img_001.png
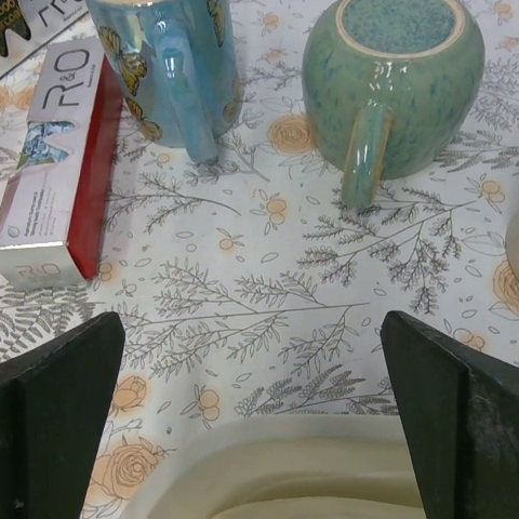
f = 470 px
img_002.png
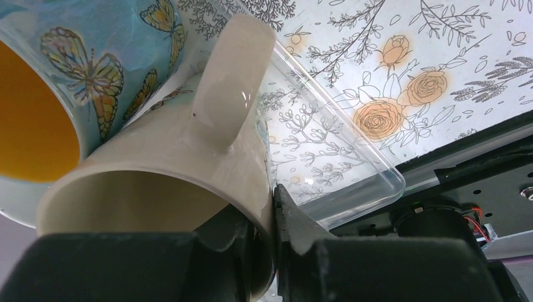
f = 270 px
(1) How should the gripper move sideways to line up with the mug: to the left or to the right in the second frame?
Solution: left
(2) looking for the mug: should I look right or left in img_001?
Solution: left
